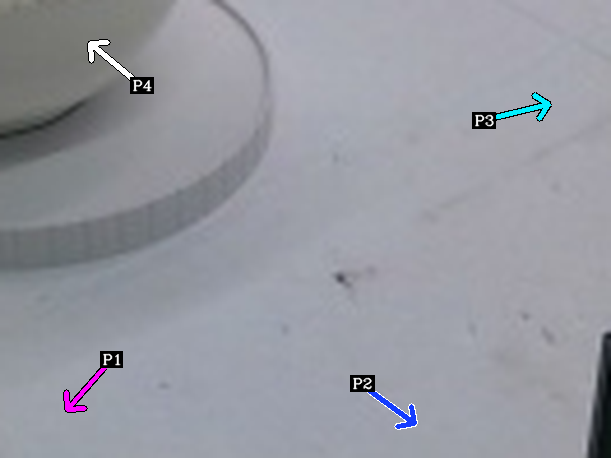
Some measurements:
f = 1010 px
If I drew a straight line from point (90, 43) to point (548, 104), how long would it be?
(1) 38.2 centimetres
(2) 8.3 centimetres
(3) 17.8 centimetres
3
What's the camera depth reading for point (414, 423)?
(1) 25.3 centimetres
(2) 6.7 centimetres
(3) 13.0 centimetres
1
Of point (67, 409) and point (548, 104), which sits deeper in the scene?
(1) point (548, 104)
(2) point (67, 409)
1
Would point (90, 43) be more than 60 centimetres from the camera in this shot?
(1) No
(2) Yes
1
